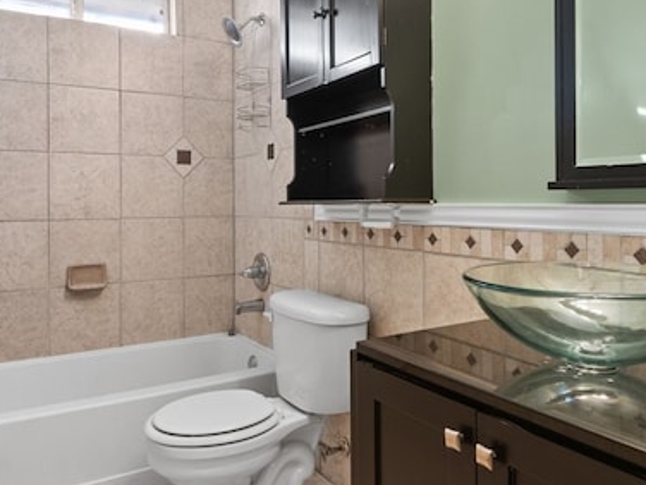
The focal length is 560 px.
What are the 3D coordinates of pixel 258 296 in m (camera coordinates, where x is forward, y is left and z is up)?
(2.81, 0.32, -0.27)

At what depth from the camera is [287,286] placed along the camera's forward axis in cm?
251

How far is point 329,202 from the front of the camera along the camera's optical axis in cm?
186

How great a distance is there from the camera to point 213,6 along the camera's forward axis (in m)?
2.93

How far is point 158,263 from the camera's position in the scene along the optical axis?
290 cm

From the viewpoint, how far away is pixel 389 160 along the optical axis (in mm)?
1761

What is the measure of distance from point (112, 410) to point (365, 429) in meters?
1.35

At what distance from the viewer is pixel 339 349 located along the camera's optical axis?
1.89 metres

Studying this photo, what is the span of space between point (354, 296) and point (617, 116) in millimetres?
1114

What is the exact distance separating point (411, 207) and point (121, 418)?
1.36m

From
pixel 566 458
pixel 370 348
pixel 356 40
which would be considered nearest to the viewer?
pixel 566 458

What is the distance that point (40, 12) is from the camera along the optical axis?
8.47 ft

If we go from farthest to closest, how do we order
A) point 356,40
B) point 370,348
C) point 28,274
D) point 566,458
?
point 28,274
point 356,40
point 370,348
point 566,458

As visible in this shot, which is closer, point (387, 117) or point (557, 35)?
point (557, 35)

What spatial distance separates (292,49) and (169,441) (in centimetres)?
137

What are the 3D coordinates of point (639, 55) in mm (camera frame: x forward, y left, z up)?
(1062, -622, 366)

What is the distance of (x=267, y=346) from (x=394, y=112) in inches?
60.3

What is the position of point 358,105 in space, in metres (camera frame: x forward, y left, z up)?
(1.88, -0.12, 0.47)

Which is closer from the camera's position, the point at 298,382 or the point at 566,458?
the point at 566,458

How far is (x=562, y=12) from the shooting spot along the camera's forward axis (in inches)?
46.5

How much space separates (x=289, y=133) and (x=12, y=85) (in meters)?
1.28

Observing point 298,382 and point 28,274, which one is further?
point 28,274

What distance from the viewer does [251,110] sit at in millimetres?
2735
